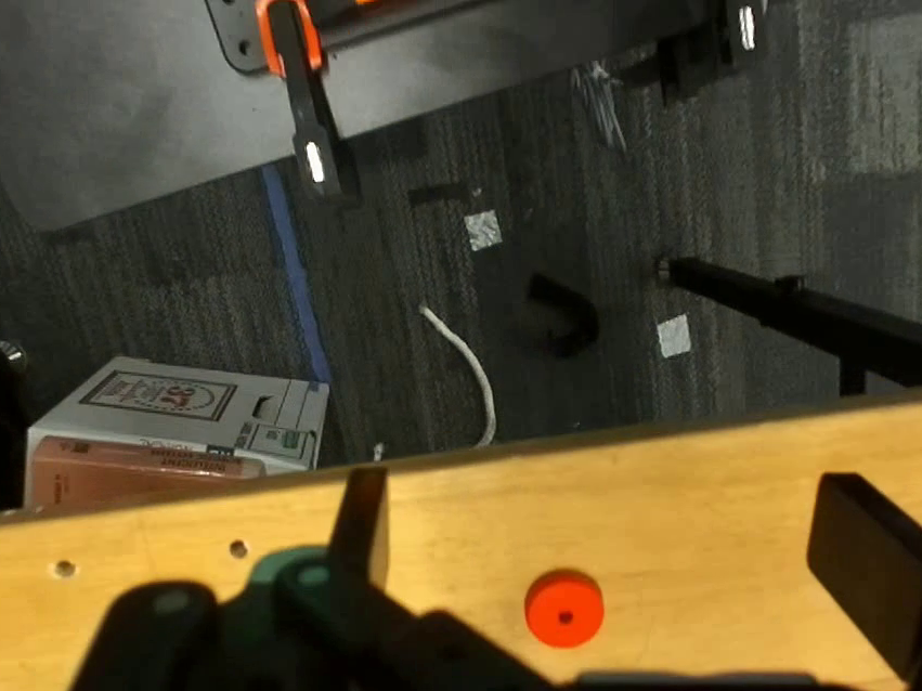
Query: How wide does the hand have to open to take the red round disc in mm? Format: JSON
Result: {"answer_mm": 37}
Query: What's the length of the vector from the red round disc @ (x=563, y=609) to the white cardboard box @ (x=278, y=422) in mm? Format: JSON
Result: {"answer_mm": 749}
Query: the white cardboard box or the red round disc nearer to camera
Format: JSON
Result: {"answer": "red round disc"}
